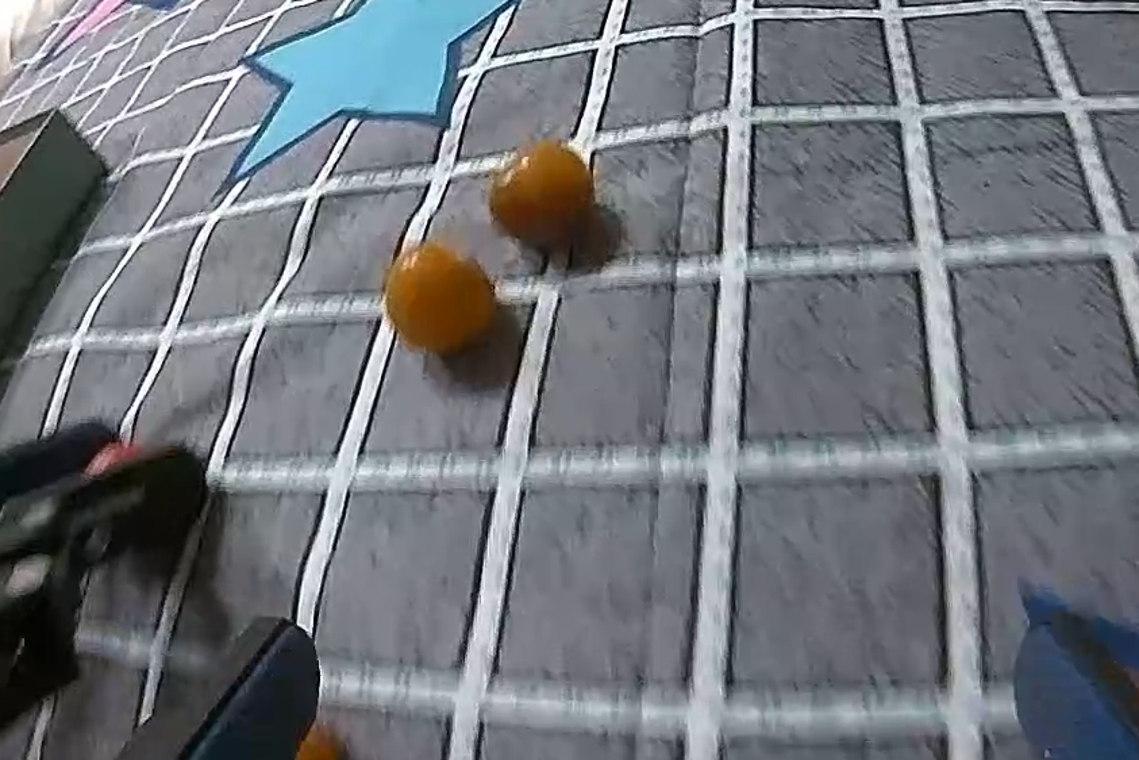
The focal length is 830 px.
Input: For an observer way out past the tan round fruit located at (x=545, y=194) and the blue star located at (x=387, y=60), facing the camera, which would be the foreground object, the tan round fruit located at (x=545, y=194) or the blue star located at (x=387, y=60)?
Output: the blue star
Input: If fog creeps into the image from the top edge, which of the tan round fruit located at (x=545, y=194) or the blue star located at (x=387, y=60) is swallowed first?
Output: the blue star
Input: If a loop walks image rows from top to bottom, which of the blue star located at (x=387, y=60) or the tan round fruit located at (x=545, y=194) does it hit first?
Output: the blue star
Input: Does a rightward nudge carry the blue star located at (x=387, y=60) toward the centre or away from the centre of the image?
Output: toward the centre
